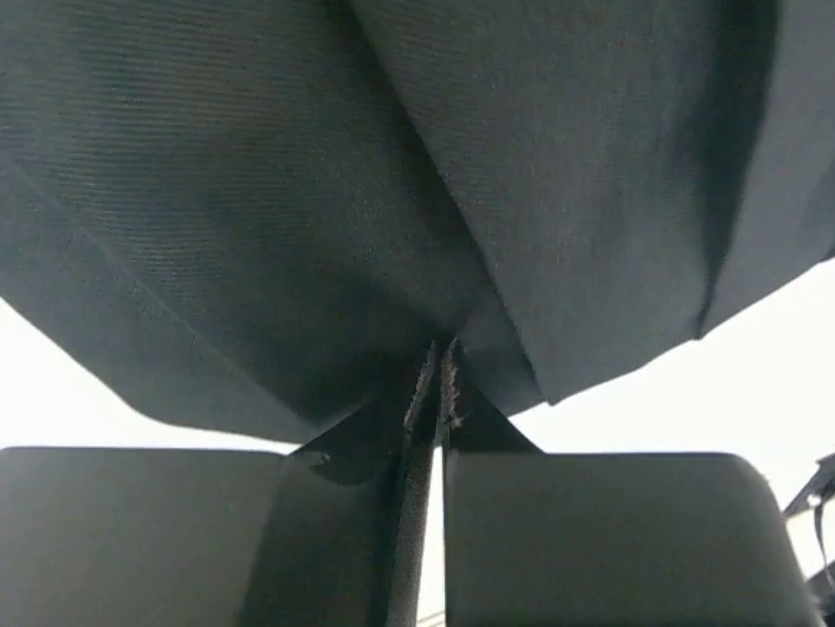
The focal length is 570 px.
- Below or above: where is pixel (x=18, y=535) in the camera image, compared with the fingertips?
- Below
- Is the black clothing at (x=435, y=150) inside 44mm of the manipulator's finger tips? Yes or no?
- No
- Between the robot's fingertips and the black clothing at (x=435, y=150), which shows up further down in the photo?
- The robot's fingertips
